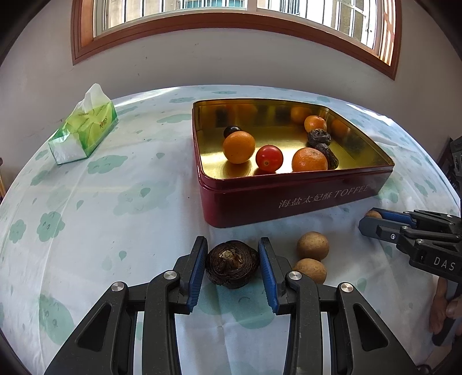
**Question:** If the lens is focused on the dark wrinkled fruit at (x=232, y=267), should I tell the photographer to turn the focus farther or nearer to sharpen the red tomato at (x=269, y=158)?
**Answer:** farther

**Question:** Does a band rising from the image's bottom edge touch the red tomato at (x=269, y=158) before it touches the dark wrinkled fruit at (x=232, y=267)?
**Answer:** no

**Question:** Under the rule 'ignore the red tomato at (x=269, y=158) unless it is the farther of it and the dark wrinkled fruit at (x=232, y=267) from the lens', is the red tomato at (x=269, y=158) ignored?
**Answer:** no

